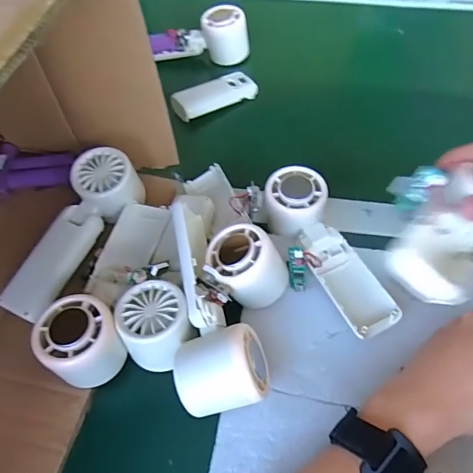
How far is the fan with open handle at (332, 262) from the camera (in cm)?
38.6
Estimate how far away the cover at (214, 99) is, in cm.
54.8
